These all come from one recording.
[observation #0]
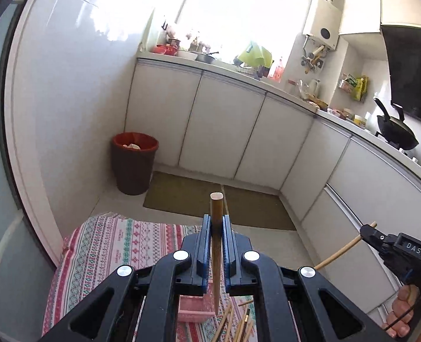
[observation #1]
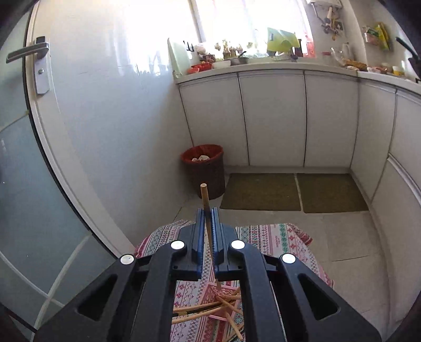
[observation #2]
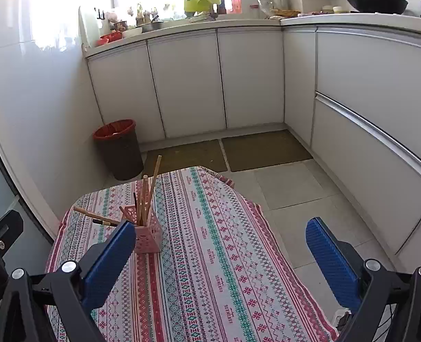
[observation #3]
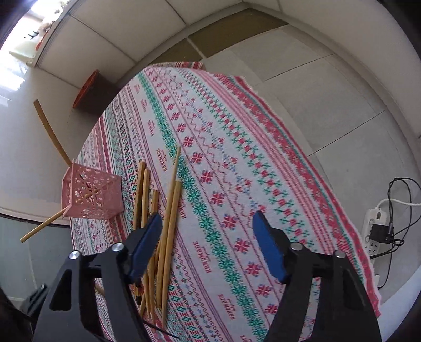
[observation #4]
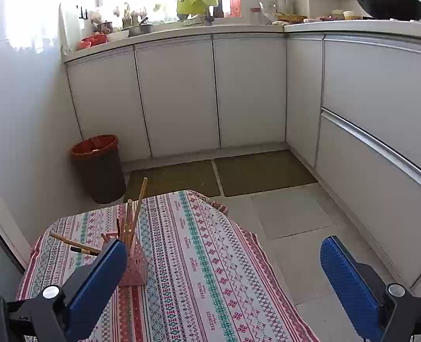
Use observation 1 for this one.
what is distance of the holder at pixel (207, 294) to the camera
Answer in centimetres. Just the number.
26.8
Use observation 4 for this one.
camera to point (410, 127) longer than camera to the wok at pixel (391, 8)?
no
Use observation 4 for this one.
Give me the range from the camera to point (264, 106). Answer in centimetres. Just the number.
131.4
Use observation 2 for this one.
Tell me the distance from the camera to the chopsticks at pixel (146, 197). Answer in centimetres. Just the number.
41.1
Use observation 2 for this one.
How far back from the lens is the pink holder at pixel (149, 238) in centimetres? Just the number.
43.8
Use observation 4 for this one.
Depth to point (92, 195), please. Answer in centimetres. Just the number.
118.8
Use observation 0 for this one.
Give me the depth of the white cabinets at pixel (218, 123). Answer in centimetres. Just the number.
108.0
